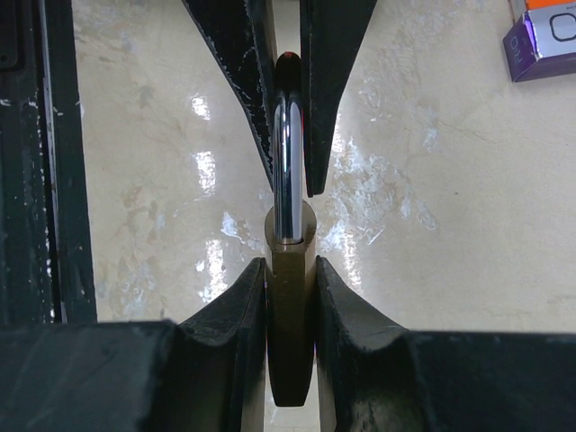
pixel (247, 177) depth value	0.346m
pixel (193, 235) depth value	0.344m
pixel (283, 140) depth value	0.097m
pixel (140, 181) depth value	0.350m
pixel (426, 199) depth value	0.336m
pixel (535, 226) depth value	0.330m
pixel (17, 263) depth value	0.345m
